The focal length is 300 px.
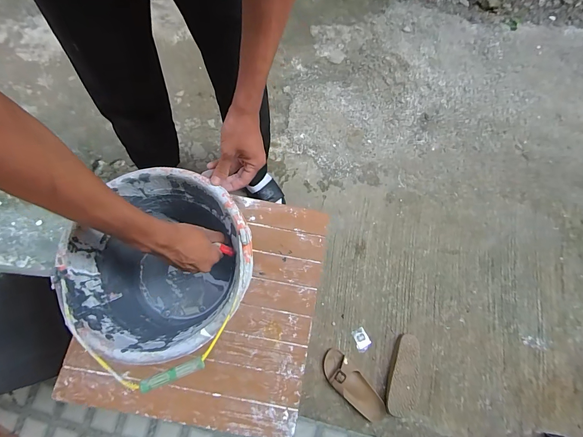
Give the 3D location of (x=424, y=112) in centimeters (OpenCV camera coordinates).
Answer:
(56.1, -44.8, 128.0)

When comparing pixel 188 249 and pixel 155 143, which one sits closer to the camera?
pixel 188 249

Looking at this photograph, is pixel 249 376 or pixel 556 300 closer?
pixel 249 376

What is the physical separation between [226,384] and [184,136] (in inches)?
38.19

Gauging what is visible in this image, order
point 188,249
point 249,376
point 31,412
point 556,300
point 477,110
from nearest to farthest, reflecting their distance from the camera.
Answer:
point 188,249 → point 249,376 → point 31,412 → point 556,300 → point 477,110

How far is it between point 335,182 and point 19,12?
1.61 meters

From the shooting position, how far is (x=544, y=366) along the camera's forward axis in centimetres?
104.1

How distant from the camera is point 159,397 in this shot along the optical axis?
0.56 metres

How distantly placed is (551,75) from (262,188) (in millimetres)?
1370

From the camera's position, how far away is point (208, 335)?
0.42 m

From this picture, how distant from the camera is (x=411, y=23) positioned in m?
1.38

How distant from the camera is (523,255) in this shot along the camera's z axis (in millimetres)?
1160

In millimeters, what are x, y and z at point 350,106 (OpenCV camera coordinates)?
(247, -472, 1277)

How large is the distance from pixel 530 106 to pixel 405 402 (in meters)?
1.30

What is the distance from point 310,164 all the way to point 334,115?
25.1cm

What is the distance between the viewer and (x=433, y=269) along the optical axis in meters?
1.12

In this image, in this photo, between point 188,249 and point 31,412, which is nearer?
point 188,249

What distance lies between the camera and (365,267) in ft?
3.66

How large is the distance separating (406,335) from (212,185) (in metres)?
0.88

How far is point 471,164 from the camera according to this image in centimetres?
124.0

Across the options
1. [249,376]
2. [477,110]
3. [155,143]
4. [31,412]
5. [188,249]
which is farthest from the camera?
[477,110]

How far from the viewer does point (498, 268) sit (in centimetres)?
114.1

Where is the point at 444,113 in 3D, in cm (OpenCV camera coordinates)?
(64.8, -44.5, 127.7)
